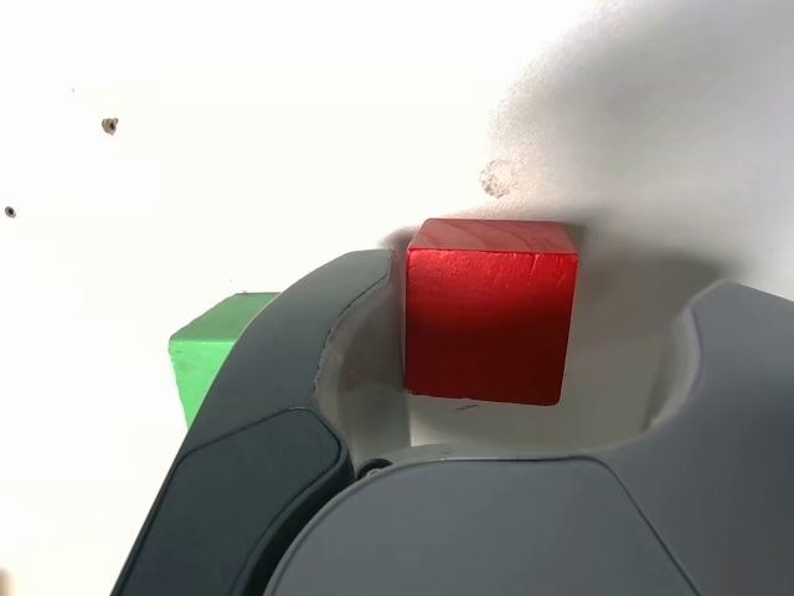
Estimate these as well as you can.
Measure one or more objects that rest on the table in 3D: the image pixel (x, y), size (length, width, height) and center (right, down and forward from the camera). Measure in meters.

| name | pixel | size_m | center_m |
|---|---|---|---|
| red wooden cube | [489, 303] | [0.041, 0.039, 0.040] | [0.025, 0.000, 0.136] |

